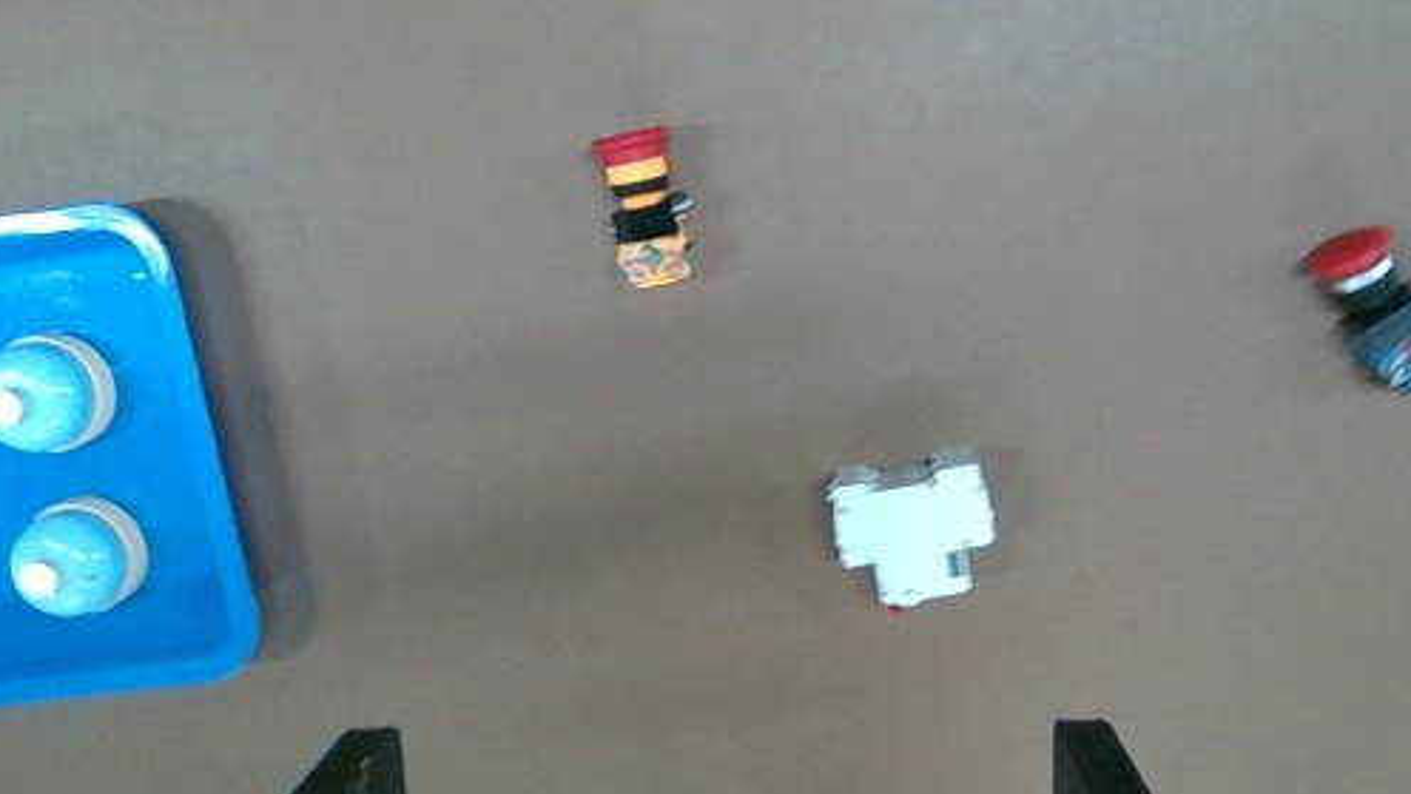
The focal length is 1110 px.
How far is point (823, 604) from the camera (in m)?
0.602
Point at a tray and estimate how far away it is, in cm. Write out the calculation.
Location: (78, 268)
Endpoints: (22, 214), (76, 695)
Apparent span = sqrt((76 - 22)^2 + (695 - 214)^2) = 484 px
Physical span ≈ 26.3 cm
Depth = focal length * physical span / apparent span = 1110 * 26.3 / 484 = 60.3 cm
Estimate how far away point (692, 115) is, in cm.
55.8
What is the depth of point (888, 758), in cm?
61.6
